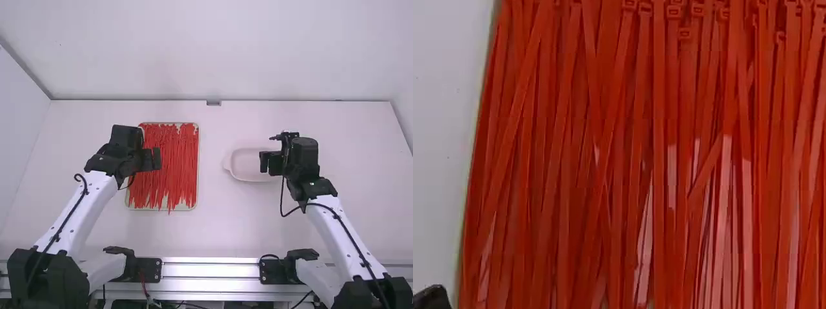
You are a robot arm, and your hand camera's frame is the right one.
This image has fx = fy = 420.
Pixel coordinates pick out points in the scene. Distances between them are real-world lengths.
The direct distance between pixel (807, 219) and pixel (507, 109) works out to 8 inches.
The depth of pixel (797, 151) is 10 inches.
Pixel (541, 126) has a depth from the camera of 10 inches.
Seen from the camera, pixel (550, 53) lies at a depth of 10 inches.
A string stretched from pixel (797, 151) to pixel (541, 126) would measure 6 inches.
